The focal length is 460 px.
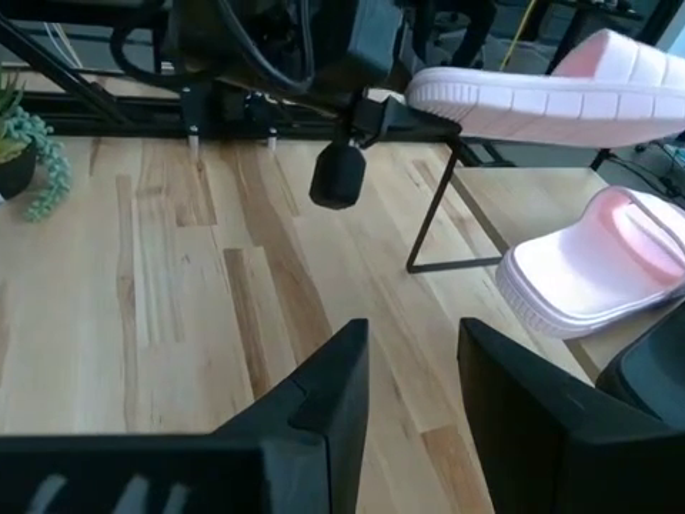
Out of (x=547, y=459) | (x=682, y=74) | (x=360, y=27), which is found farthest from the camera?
(x=682, y=74)

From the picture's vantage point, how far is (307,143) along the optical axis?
2.314 feet

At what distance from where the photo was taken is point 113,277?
46.4 centimetres

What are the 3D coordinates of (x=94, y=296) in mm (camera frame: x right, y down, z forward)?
(-228, 36, 444)

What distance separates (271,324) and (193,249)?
128mm

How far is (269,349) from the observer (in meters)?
0.44

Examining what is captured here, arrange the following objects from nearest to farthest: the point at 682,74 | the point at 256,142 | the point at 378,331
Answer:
1. the point at 682,74
2. the point at 378,331
3. the point at 256,142

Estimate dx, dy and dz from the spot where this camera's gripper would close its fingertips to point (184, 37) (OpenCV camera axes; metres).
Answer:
(-0.110, -0.147, 0.169)

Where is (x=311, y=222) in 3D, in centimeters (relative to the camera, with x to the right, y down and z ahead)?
(-3.7, -4.3, 58.2)

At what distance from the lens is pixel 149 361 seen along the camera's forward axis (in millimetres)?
408

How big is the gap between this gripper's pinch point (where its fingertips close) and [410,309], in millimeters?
408

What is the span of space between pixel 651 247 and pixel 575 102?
0.14m

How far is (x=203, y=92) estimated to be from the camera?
67.9cm

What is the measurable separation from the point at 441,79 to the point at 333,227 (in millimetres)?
285

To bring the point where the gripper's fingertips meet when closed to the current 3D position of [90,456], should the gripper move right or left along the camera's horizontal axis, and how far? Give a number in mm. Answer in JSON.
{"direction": "left", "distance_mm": 38}

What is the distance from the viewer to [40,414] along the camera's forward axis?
362mm

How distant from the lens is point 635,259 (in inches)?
13.88

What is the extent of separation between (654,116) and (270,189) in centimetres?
43.2

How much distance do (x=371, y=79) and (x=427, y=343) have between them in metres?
0.28

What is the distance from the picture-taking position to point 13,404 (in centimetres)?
36.3

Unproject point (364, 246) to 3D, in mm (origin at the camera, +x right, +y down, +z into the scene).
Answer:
(28, -13, 568)

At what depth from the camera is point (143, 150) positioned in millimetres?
614

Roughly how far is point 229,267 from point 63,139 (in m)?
0.29

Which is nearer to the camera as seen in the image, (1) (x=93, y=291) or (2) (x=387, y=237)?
(1) (x=93, y=291)

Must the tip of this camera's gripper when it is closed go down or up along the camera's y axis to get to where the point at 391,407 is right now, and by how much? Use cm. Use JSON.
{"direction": "down", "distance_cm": 11.8}

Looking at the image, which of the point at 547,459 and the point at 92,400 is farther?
the point at 92,400
